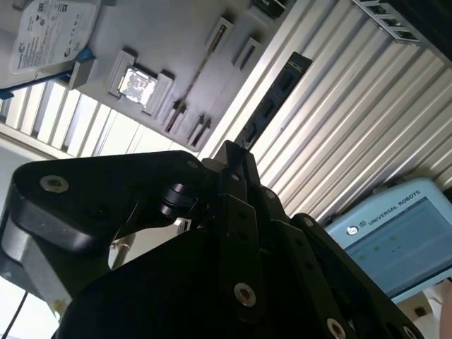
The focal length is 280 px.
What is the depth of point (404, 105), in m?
0.350
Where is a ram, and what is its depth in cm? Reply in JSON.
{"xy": [273, 99], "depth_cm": 13.7}
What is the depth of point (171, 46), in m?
0.309
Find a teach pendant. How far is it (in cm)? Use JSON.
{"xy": [396, 239], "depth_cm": 41.9}
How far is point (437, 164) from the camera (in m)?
0.392
